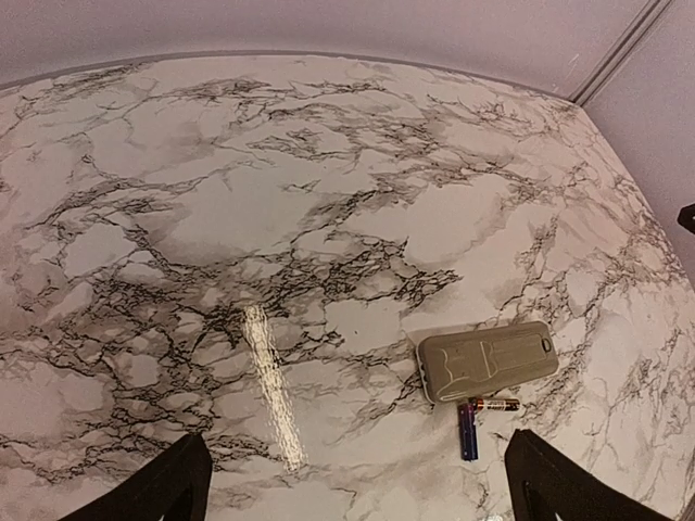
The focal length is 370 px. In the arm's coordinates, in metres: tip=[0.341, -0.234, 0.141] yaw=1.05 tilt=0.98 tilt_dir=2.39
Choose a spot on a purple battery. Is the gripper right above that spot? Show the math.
Purple battery: pixel (467, 409)
Going straight down, the gripper lands at: (290, 458)
Error right in the picture ≈ 0.126 m
Error up in the picture ≈ 0.032 m
Picture right, in the arm's axes = (cos(yaw), sin(yaw)) = (cos(1.05), sin(1.05)) = (0.498, 0.867)
Picture up, in the arm's axes = (-sin(yaw), cos(yaw)) = (-0.867, 0.498)
Move = error right × picture right + error up × picture up = 0.126 × (0.498, 0.867) + 0.032 × (-0.867, 0.498) = (0.035, 0.125) m
Goal = tip + move = (0.341, -0.234) + (0.035, 0.125) = (0.376, -0.109) m
Length of the move = √(0.035² + 0.125²) = 0.130 m
Lined up (within 0.02 m)? 0.130 ≥ 0.02, so no
